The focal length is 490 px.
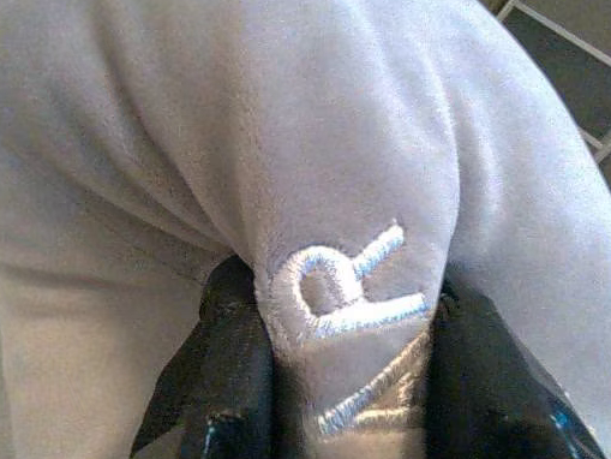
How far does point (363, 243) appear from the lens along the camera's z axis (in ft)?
0.24

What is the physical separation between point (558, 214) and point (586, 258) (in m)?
0.01

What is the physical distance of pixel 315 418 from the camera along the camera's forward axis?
68 mm

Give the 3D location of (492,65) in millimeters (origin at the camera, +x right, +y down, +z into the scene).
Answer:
(36, -31, 94)

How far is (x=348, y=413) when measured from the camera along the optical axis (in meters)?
0.07

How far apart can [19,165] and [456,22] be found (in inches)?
3.58

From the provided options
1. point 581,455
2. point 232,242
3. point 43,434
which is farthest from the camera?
point 43,434

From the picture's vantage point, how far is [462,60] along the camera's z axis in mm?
91

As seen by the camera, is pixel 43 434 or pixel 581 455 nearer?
pixel 581 455

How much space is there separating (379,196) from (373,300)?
0.02 meters

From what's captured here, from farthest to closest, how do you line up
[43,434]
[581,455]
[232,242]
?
1. [43,434]
2. [232,242]
3. [581,455]

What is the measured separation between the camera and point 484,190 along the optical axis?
8.9 centimetres

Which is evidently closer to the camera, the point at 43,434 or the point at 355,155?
the point at 355,155

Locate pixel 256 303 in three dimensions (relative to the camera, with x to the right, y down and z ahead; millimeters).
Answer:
(-7, 11, 74)

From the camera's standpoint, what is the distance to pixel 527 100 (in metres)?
0.10

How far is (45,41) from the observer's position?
8.3cm

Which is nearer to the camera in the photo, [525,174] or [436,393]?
[436,393]

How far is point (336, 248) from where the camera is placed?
0.07m

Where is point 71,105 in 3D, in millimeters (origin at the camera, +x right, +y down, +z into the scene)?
(-40, -21, 84)

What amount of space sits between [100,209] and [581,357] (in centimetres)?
10.3

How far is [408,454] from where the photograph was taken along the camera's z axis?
0.228 ft

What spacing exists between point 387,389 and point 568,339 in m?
0.05

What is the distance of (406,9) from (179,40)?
4.0 centimetres
